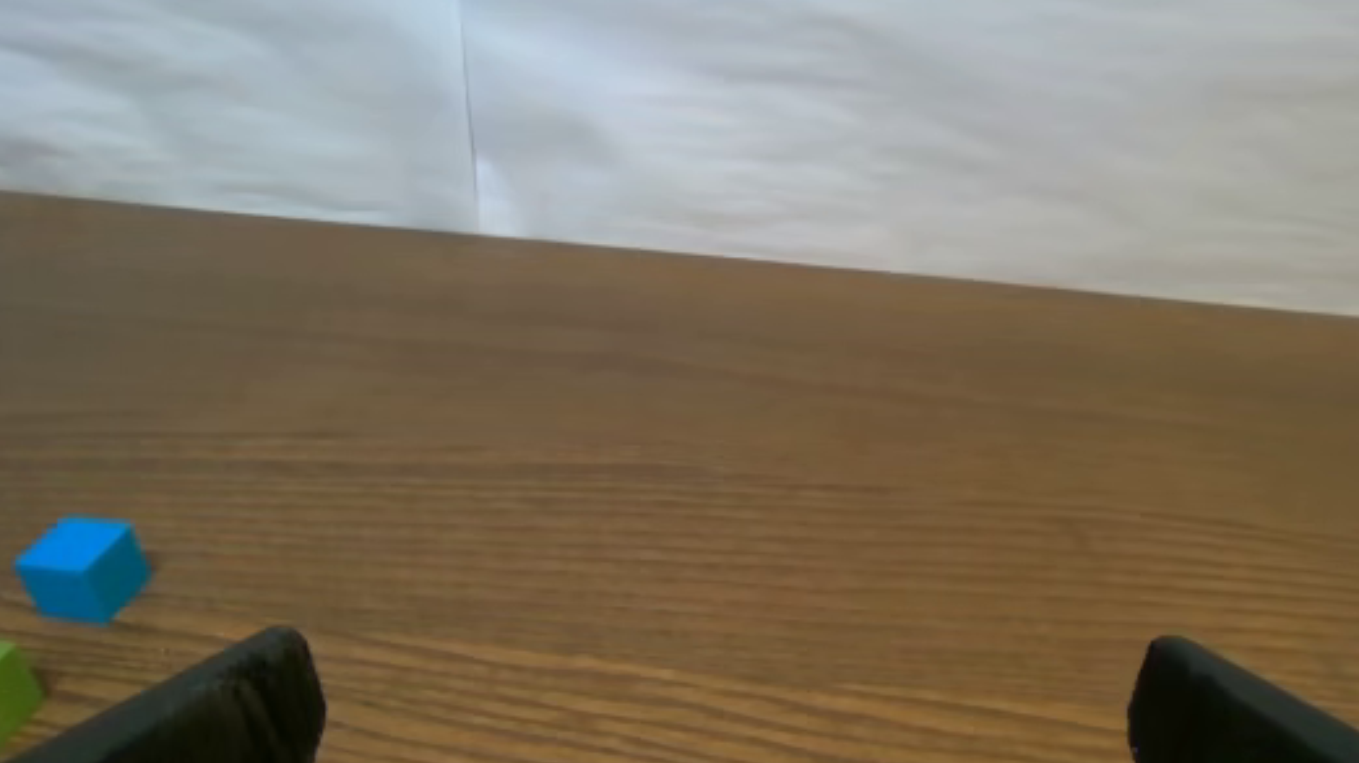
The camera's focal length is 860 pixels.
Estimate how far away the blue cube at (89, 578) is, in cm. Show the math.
Actual size ≈ 4.2 cm
Opposite edges: (58, 520), (112, 619)
Size in pixels = √((112 - 58)² + (619 - 520)²) = 113 px
Depth = focal length × actual size / size in pixels = 860 × 4.2 / 113 = 32.0 cm
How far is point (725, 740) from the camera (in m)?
0.288
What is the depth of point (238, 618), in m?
0.317
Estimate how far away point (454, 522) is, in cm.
37.1
